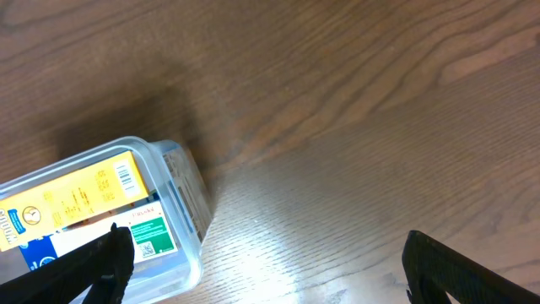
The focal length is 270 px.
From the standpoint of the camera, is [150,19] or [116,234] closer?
[116,234]

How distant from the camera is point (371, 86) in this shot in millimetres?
290

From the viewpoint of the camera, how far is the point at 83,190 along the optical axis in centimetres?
21.8

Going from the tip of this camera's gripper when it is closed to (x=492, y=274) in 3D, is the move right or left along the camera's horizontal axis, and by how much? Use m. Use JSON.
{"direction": "right", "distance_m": 0.054}

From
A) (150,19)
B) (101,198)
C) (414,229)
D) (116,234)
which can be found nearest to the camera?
(116,234)

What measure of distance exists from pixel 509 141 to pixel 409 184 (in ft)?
0.38

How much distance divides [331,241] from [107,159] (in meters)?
0.24

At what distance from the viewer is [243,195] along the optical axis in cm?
30.7

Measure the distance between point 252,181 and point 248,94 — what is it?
0.10m

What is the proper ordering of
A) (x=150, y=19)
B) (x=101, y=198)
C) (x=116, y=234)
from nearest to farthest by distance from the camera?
(x=116, y=234) → (x=101, y=198) → (x=150, y=19)

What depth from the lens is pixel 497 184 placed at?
0.30 m

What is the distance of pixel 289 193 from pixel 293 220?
32mm

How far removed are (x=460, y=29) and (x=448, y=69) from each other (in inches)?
1.61

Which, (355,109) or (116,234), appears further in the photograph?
(355,109)

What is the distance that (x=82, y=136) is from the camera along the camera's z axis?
0.30 m

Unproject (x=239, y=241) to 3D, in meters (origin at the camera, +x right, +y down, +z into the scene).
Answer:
(-0.033, 0.105, 0.315)

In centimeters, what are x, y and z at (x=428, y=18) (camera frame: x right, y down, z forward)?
(16.6, -13.7, 28.0)

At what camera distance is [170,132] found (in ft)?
0.98

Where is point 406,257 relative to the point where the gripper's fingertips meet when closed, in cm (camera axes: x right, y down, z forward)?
(4.9, 0.2, 0.0)

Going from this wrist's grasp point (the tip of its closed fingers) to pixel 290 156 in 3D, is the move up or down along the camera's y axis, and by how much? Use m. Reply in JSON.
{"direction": "up", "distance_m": 0.028}

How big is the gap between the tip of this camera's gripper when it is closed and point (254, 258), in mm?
241

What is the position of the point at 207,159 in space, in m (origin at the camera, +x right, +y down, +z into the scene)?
(-0.066, 0.009, 0.302)

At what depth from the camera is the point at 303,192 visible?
306 mm

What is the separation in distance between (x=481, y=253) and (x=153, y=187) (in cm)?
36.3

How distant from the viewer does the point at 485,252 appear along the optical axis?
12.31 inches

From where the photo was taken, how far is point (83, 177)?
217 millimetres

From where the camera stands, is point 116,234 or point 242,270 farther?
point 242,270
